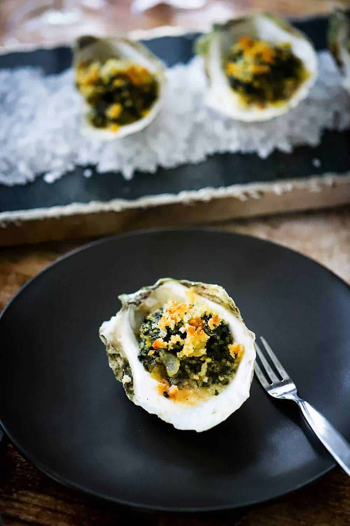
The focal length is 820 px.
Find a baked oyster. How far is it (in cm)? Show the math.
Location: (181, 352)
Endpoints: (121, 295), (239, 406)
Size in the image = sqrt((239 - 121)^2 + (406 - 295)^2) = 162 px
Actual size ≈ 7.7 cm
Distance from the camera = focal length * actual size / size in the image = 820 * 7.7 / 162 = 39.0 cm
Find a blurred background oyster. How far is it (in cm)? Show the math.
Location: (257, 67)
Endpoints: (205, 69), (317, 66)
Size in the image = sqrt((317 - 205)^2 + (69 - 66)^2) = 112 px
Actual size ≈ 8.2 cm
Distance from the camera = focal length * actual size / size in the image = 820 * 8.2 / 112 = 60.0 cm
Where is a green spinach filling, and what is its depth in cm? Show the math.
Location: (185, 365)
Endpoints: (139, 342), (236, 366)
Size in the image = sqrt((236 - 139)^2 + (366 - 342)^2) = 100 px
Actual size ≈ 4.7 cm
Distance from the camera = focal length * actual size / size in the image = 820 * 4.7 / 100 = 38.5 cm
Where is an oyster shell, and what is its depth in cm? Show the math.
Location: (145, 381)
Endpoints: (120, 296), (232, 412)
Size in the image = sqrt((232 - 120)^2 + (412 - 296)^2) = 161 px
Actual size ≈ 7.7 cm
Distance from the camera = focal length * actual size / size in the image = 820 * 7.7 / 161 = 39.2 cm
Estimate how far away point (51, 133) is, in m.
0.59
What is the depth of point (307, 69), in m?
0.61
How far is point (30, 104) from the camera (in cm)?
62.3
